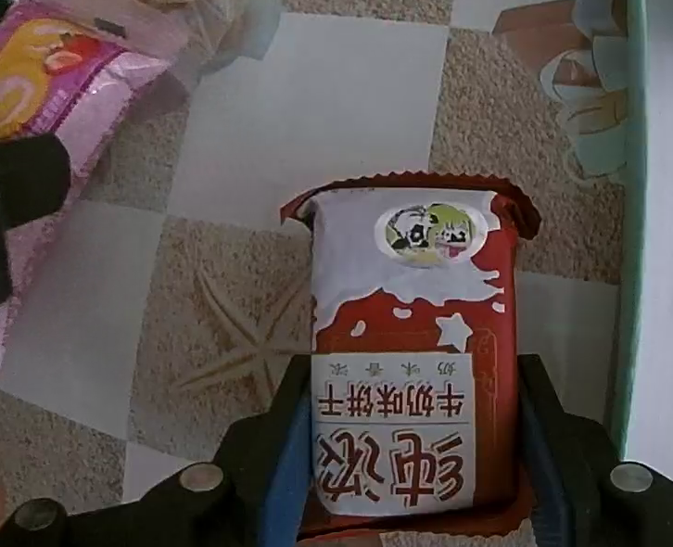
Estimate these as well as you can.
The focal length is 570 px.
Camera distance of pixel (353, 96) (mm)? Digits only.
138
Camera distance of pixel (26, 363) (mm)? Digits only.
148
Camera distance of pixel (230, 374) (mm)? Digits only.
136
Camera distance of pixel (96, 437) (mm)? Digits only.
141
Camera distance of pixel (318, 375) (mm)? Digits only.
104
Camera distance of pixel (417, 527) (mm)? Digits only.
95
